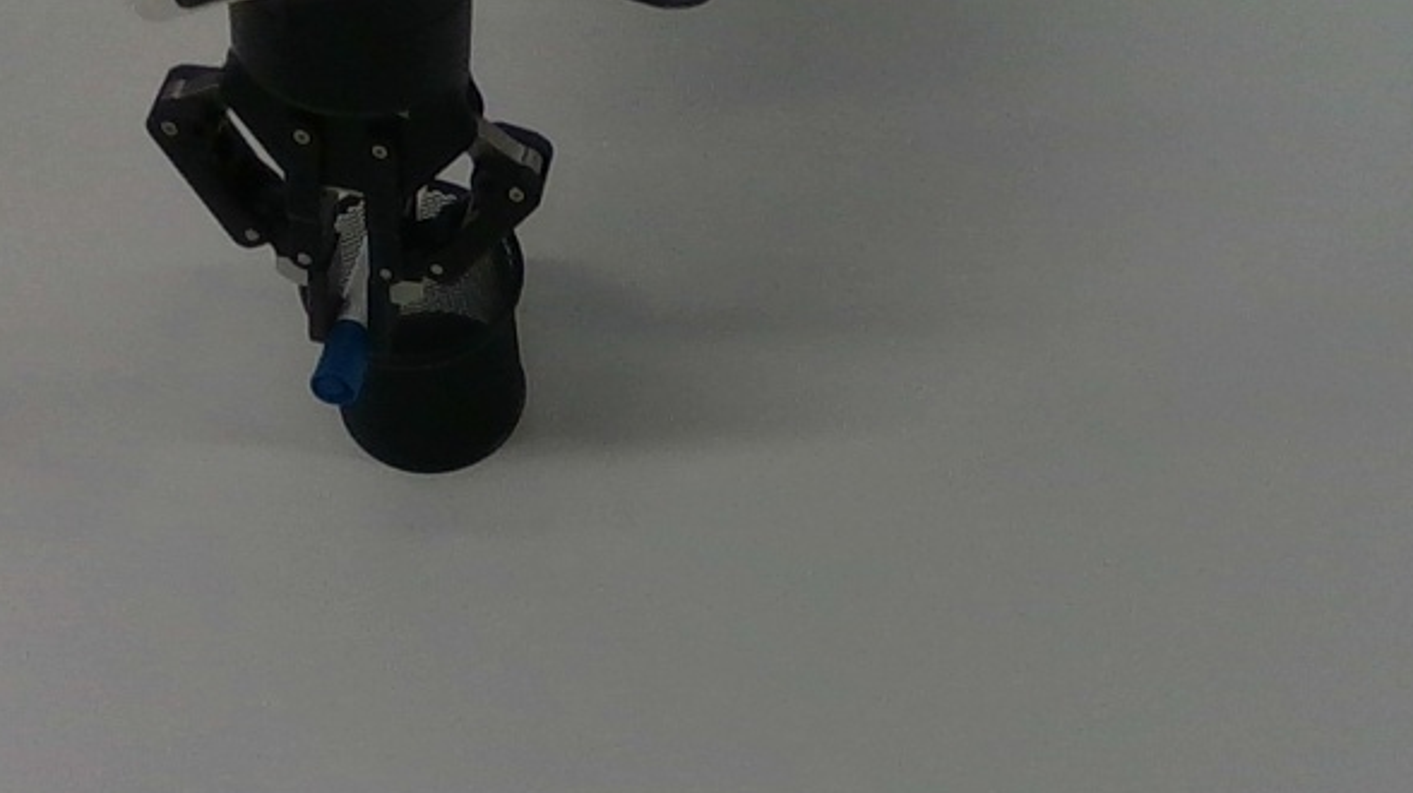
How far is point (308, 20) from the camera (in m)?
0.631
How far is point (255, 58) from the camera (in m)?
0.653
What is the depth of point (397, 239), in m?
0.721
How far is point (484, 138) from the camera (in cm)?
69.8
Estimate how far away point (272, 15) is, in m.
0.635
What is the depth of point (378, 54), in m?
0.641
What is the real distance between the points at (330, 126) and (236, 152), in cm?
4.8
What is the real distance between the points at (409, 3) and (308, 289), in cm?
14.9
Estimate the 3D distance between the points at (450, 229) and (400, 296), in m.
0.042
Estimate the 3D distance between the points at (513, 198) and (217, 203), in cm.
10.4
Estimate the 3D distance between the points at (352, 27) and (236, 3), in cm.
4.3
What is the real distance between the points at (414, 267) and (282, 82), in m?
0.104
